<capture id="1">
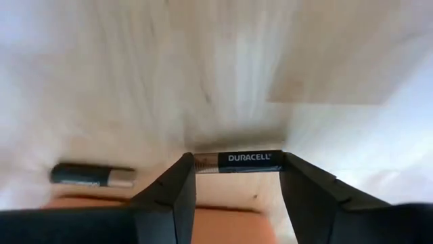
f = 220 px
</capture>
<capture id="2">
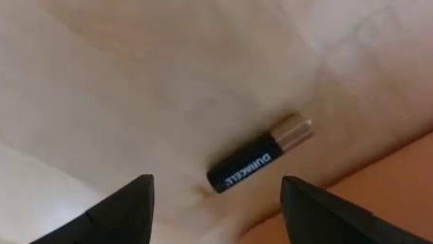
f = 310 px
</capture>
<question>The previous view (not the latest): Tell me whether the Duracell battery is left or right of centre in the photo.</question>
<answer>Left.</answer>
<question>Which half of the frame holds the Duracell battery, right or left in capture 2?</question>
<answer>Right.</answer>
